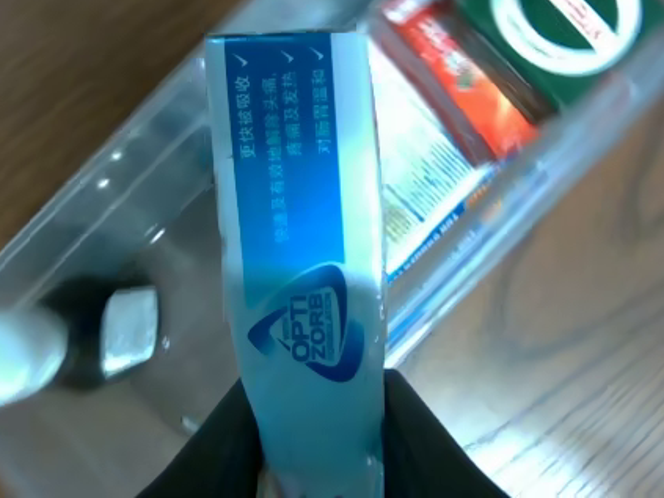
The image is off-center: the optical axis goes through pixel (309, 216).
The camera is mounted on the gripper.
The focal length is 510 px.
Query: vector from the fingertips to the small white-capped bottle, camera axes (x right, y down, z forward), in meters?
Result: -0.099, 0.013, 0.073
